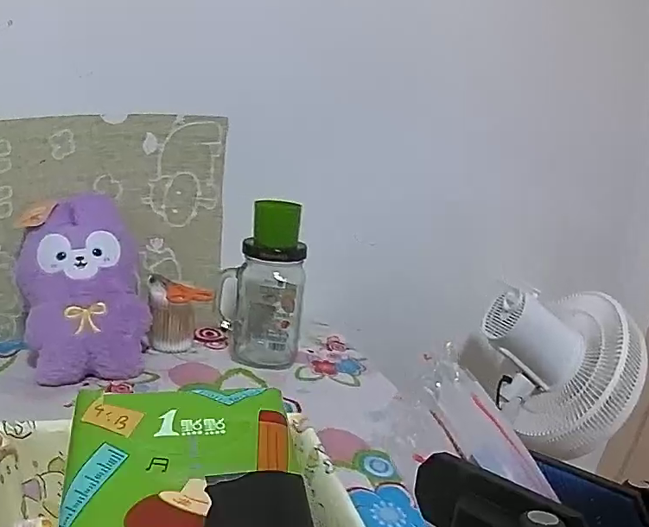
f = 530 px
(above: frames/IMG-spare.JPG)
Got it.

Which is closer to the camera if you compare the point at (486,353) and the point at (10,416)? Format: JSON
{"estimate": "point at (10,416)"}
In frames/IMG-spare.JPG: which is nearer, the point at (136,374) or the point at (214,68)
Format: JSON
{"estimate": "point at (136,374)"}
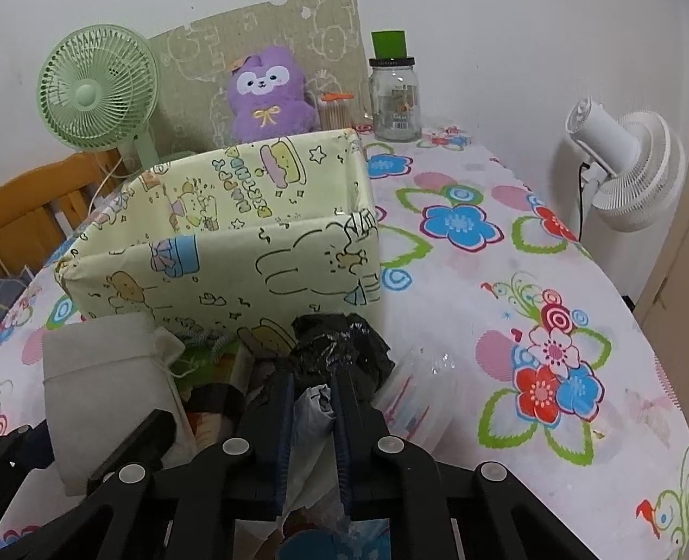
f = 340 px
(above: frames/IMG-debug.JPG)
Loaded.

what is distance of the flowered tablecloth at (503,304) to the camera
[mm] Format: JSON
{"estimate_mm": 228}
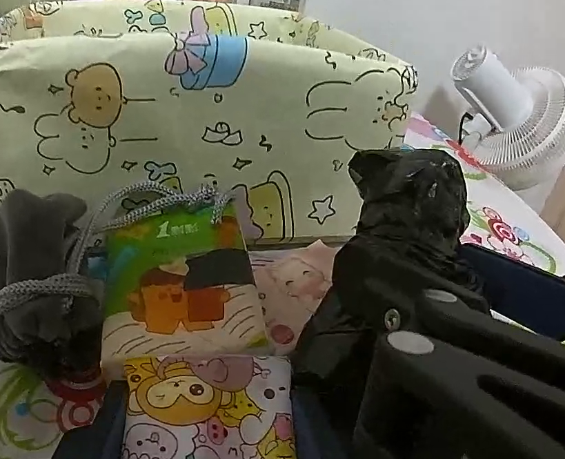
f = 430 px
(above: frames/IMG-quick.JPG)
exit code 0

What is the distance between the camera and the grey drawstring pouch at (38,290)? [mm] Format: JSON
{"estimate_mm": 109}
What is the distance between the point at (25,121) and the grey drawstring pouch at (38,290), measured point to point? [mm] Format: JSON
{"estimate_mm": 65}
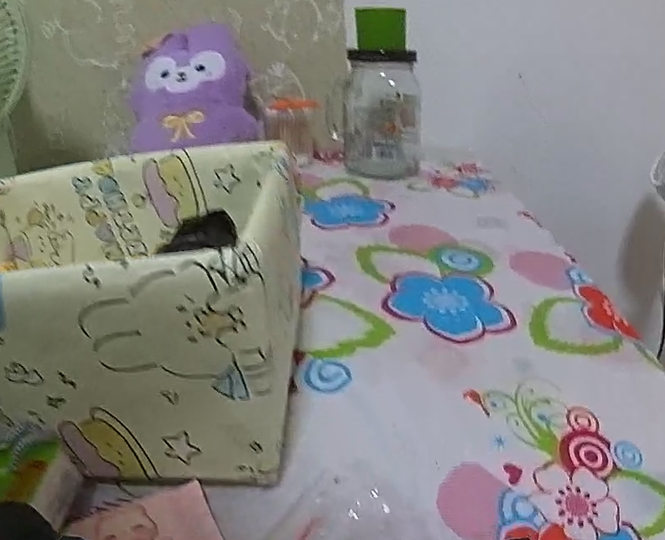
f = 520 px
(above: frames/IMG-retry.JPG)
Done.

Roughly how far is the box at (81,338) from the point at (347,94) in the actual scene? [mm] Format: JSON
{"estimate_mm": 457}
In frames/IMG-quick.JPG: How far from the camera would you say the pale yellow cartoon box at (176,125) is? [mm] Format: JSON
{"estimate_mm": 153}
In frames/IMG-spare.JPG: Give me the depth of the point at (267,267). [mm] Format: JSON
{"estimate_mm": 588}
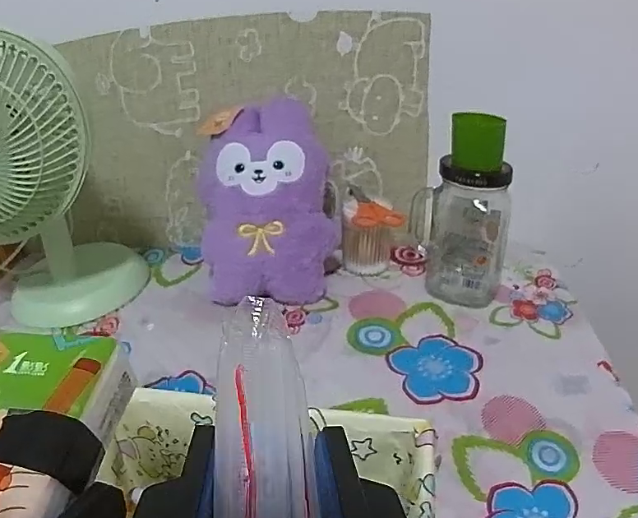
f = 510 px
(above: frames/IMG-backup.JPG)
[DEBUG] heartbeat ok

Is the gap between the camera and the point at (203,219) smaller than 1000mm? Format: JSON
{"estimate": true}
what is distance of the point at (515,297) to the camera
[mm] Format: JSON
{"estimate_mm": 524}
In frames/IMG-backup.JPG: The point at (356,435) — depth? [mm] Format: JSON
{"estimate_mm": 242}
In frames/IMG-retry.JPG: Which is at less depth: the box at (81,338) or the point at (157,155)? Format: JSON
{"estimate": "box at (81,338)"}
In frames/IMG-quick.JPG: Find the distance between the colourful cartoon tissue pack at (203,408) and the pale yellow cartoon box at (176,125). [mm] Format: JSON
{"estimate_mm": 102}
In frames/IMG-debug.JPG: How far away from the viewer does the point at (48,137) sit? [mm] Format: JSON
{"estimate_mm": 523}
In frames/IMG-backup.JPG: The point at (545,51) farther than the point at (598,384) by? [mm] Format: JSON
{"estimate_mm": 130}
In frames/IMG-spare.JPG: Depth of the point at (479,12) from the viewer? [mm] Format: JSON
{"estimate_mm": 794}
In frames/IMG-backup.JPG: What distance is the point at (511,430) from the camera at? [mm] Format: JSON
{"estimate_mm": 354}
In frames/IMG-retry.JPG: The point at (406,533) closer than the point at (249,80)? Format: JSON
{"estimate": true}
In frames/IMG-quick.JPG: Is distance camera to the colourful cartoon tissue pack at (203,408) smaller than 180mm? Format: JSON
{"estimate": true}
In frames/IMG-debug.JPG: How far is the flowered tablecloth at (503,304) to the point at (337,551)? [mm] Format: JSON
{"estimate_mm": 194}
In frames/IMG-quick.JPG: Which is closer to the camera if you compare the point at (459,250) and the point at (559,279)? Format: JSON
{"estimate": "point at (559,279)"}
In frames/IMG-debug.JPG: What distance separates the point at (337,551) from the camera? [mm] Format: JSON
{"estimate_mm": 120}
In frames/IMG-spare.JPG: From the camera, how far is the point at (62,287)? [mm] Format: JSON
{"estimate_mm": 512}
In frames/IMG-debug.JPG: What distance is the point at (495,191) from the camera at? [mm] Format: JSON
{"estimate_mm": 361}
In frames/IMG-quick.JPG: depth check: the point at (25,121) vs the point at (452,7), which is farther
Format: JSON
{"estimate": "point at (452,7)"}
